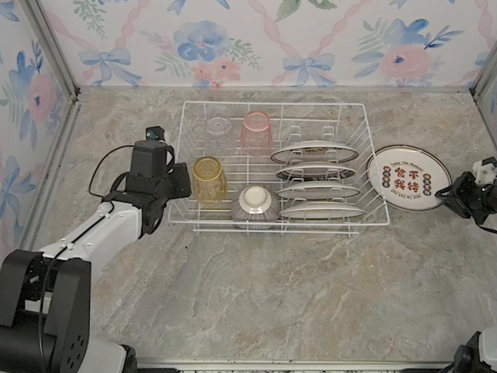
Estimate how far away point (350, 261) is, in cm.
91.4
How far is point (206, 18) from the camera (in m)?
1.086
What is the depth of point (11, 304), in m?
0.448
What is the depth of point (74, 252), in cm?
49.4
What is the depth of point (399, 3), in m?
1.058
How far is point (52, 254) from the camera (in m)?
0.483
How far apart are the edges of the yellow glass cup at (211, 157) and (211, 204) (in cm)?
10.3
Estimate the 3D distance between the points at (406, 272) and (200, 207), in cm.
46.7
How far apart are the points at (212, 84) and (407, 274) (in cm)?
72.3
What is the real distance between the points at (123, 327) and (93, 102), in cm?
63.1
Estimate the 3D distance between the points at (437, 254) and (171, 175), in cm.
59.3
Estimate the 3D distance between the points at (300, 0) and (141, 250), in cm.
69.6
